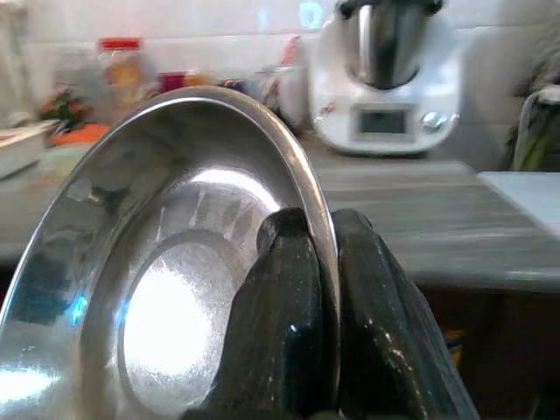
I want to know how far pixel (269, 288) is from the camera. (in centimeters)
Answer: 6.5
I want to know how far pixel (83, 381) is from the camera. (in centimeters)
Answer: 15.7
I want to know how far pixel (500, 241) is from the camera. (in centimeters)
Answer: 37.3
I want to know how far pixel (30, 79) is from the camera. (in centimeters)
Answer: 105.0
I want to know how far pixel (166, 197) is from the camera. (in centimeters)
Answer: 16.7
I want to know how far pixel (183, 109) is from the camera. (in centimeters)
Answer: 13.0
